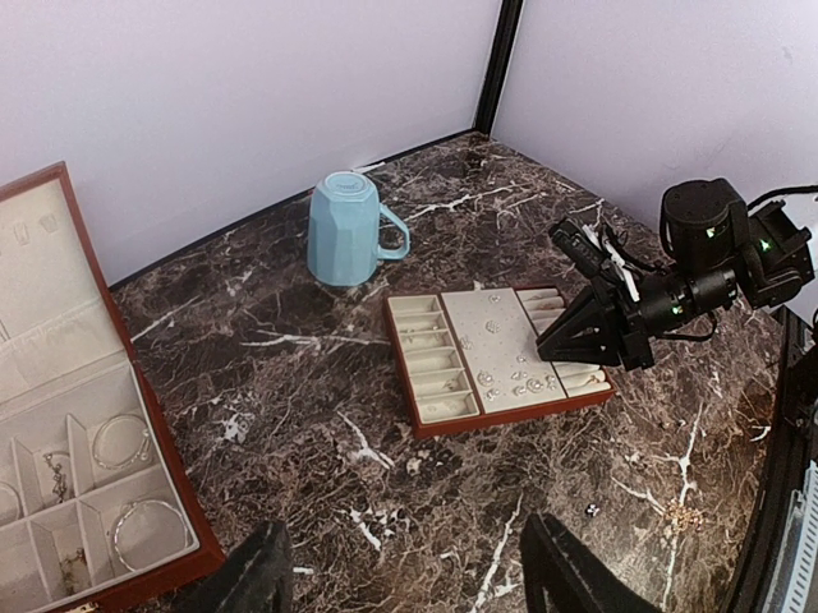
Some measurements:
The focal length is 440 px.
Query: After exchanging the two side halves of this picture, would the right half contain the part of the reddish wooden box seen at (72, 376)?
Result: yes
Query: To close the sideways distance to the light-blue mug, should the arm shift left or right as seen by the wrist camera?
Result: left
